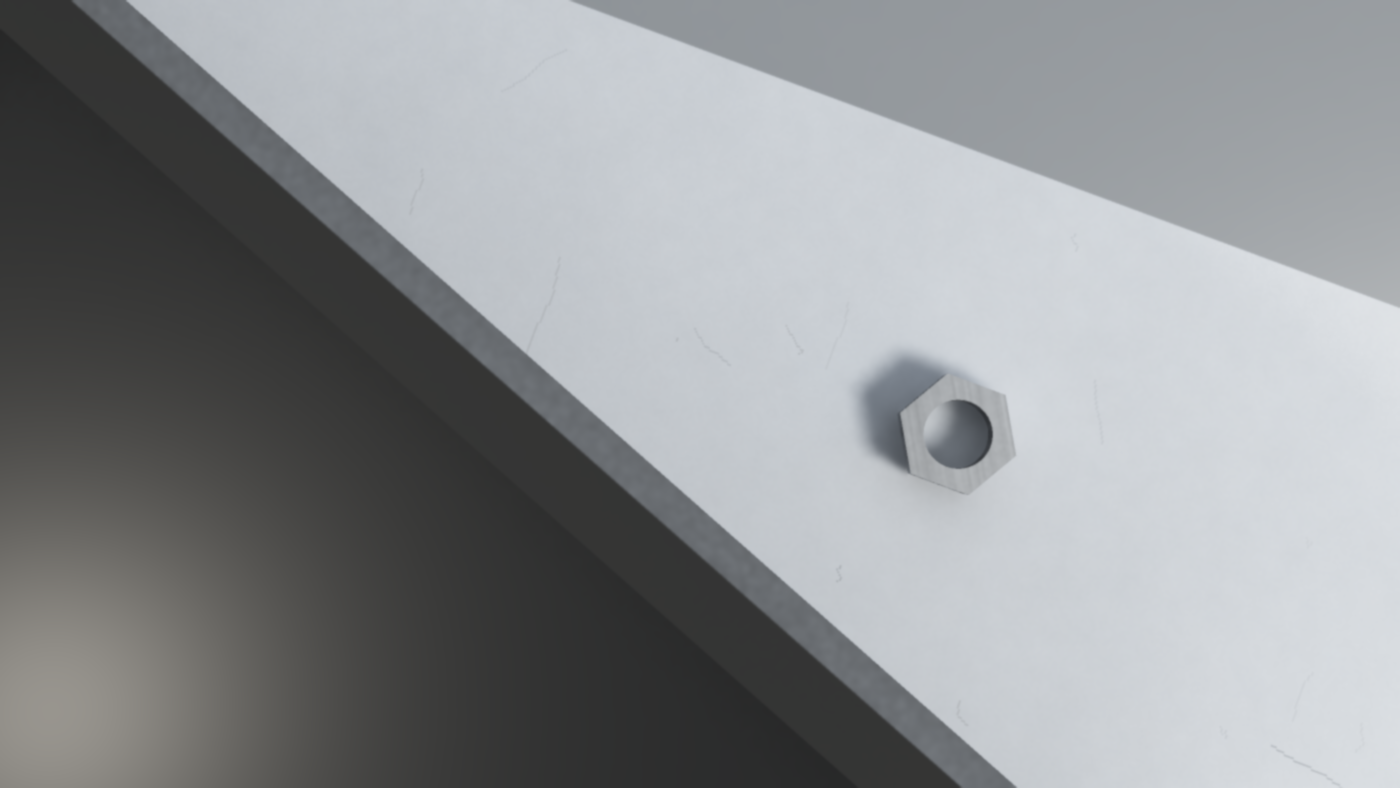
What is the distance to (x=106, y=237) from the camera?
1.490ft

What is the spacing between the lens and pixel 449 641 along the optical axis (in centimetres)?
45.2

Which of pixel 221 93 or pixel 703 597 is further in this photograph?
pixel 221 93

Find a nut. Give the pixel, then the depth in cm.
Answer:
(994, 421), 44.6 cm

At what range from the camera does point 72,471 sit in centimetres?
45.3

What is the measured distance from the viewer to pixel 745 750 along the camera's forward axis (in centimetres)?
45.1

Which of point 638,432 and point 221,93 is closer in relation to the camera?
point 221,93

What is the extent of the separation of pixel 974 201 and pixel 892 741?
0.603ft

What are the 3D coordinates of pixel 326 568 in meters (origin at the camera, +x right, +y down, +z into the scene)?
(-0.057, 0.026, 0.453)

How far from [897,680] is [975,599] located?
1.7cm

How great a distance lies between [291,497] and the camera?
45.3cm

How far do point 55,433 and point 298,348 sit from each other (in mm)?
39

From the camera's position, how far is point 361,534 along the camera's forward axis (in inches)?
17.82

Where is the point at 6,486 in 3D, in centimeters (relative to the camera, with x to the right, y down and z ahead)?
(-10.6, 1.4, 45.4)

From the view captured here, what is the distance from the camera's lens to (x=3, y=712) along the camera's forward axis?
453 mm

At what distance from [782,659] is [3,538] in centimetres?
20.3

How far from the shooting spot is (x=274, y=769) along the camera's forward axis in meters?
0.452
